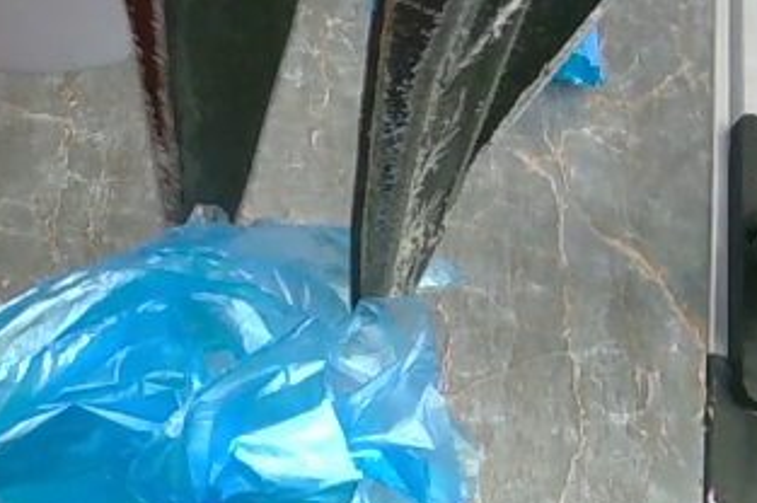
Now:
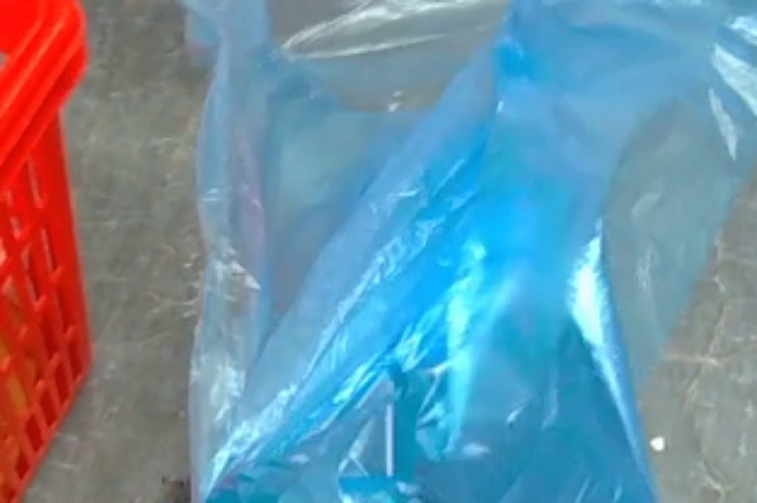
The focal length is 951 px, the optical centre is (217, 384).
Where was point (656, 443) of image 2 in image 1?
hidden
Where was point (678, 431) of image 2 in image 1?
hidden
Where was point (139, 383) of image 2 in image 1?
out of view
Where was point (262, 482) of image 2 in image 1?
moved
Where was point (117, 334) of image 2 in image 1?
out of view
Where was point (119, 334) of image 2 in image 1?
out of view
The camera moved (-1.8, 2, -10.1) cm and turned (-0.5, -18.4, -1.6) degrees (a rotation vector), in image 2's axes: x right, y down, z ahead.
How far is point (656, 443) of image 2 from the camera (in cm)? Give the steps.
Same point in image 1: hidden, so can't triangulate
Estimated depth ≈ 47.2 cm
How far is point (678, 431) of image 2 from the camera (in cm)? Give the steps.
Same point in image 1: hidden, so can't triangulate
Estimated depth ≈ 47.5 cm
